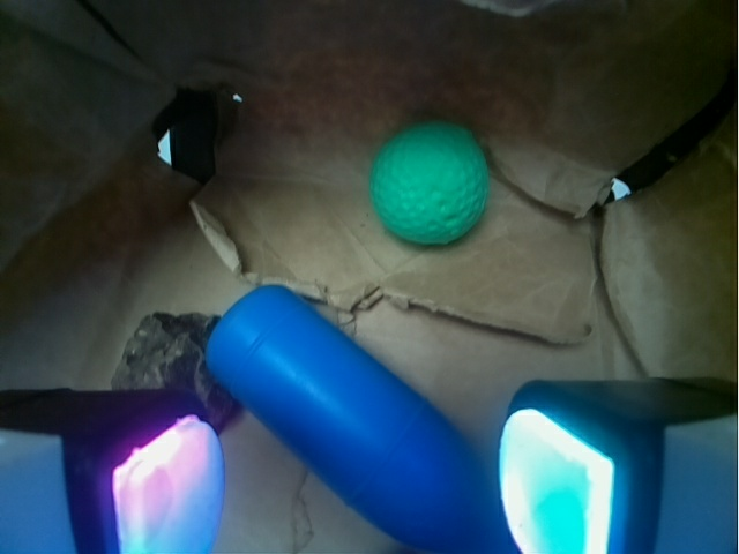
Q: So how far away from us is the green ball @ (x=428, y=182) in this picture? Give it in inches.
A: 4.5
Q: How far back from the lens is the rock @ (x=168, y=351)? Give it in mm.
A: 105
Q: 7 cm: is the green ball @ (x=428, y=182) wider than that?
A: No
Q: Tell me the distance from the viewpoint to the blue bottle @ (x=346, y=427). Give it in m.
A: 0.091
